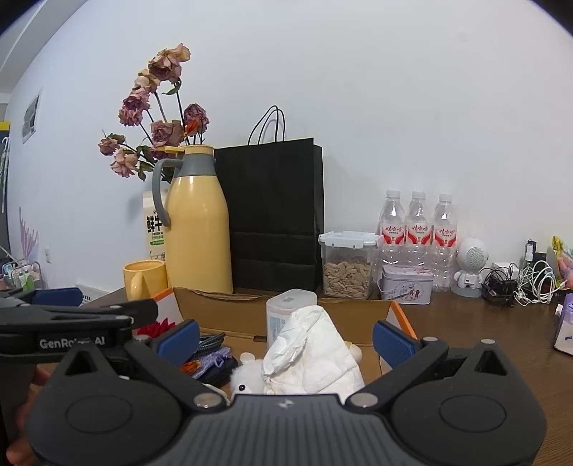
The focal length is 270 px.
the purple pouch at pixel (211, 358) depth from viewpoint: 26.1 centimetres
the white plush toy at pixel (247, 376) depth from viewpoint: 22.3 centimetres
the crumpled white cloth at pixel (312, 351) depth from viewpoint: 20.7 centimetres
